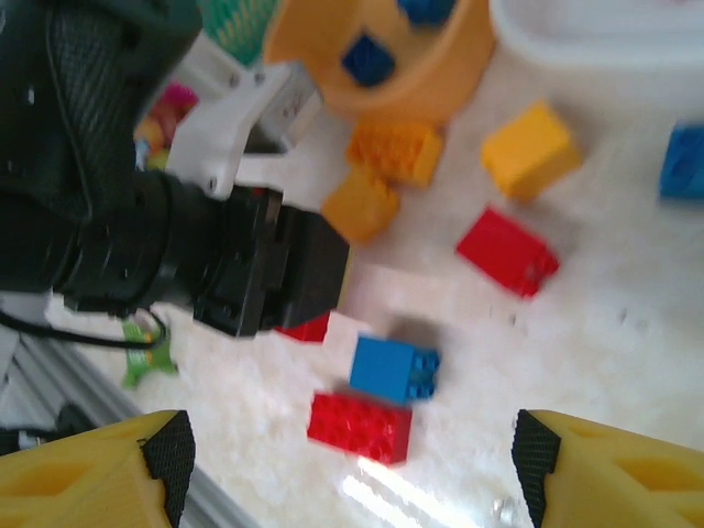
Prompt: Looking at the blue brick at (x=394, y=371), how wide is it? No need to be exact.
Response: approx. 32 mm

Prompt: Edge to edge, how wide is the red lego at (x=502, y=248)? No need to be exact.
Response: approx. 28 mm

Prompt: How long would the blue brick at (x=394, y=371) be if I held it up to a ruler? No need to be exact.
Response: approx. 48 mm

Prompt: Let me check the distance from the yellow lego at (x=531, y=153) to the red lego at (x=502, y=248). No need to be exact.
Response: approx. 52 mm

